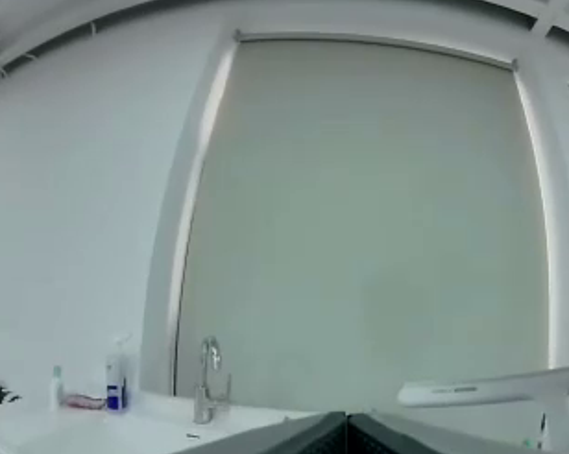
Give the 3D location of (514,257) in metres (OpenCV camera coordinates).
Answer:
(0.912, 0.088, 0.874)

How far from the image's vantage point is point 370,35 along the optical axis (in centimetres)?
134.4

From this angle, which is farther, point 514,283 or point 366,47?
point 366,47

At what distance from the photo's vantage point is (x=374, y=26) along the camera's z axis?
4.340ft

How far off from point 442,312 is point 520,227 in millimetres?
524

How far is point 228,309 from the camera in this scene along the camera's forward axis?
39.97 inches

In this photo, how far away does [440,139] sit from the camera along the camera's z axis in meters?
1.103

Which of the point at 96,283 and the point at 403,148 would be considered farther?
the point at 403,148

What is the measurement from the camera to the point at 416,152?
3.605 feet

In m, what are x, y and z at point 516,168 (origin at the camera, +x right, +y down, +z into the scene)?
(1.018, -0.315, 0.998)

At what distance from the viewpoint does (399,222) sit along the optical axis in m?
1.008

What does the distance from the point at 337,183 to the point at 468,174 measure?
56.7cm

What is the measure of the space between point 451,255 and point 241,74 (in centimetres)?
132.1

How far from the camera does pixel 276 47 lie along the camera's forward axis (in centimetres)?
144.9

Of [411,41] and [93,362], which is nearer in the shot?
[93,362]

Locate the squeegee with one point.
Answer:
[536,386]

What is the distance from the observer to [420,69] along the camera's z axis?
1.259m

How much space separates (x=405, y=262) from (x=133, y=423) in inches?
40.43
